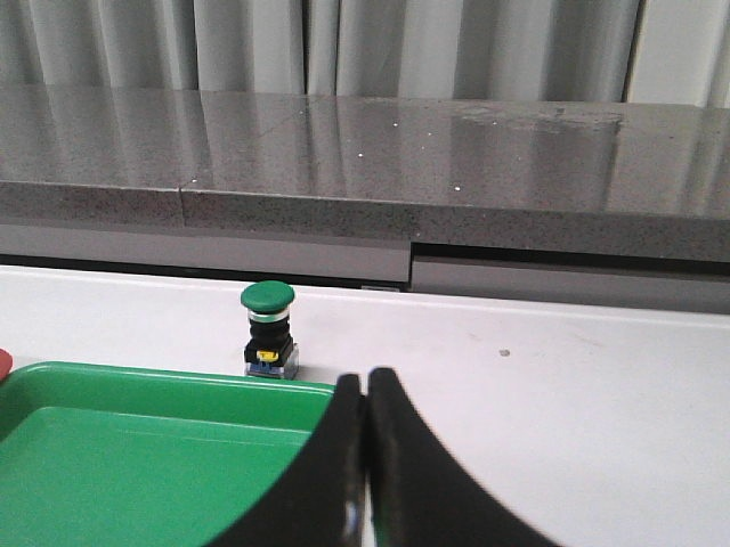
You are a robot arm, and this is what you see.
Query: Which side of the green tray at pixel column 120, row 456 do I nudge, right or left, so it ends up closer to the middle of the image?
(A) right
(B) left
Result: (B)
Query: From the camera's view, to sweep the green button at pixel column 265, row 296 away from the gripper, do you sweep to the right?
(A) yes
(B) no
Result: (B)
